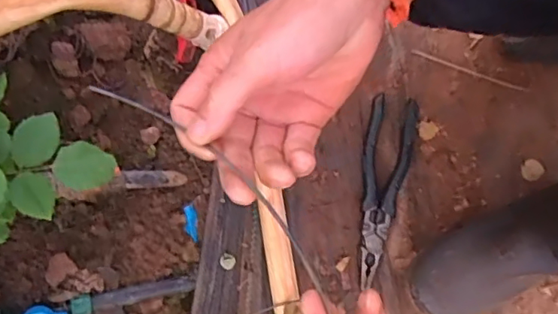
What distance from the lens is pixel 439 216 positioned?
648 mm

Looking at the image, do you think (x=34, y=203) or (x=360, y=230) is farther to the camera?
(x=360, y=230)

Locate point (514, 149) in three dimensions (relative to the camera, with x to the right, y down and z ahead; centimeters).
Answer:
(28.2, -0.9, 66.7)

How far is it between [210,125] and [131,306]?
0.34 metres

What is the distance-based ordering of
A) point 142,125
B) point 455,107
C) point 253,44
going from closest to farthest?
point 253,44, point 142,125, point 455,107

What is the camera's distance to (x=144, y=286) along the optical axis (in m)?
0.55

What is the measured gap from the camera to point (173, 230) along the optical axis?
569 millimetres

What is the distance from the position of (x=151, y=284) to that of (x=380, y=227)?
26.2cm

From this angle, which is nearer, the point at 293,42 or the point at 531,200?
the point at 293,42

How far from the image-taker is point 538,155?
669mm

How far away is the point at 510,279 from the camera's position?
0.59 metres

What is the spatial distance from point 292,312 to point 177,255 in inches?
5.41

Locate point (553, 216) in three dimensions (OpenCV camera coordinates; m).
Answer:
(0.280, 0.060, 0.571)

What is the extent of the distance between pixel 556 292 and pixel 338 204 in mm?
272

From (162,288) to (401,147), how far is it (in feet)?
1.02

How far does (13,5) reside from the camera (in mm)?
391

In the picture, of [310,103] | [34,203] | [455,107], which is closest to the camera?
[310,103]

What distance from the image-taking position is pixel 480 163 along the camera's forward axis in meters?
0.66

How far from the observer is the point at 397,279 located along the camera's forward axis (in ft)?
2.08

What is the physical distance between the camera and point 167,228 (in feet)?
1.88

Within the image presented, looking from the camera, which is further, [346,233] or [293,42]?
[346,233]

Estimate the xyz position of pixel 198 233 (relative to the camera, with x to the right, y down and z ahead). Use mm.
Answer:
(-88, 83, 582)

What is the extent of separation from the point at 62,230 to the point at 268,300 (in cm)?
23.3
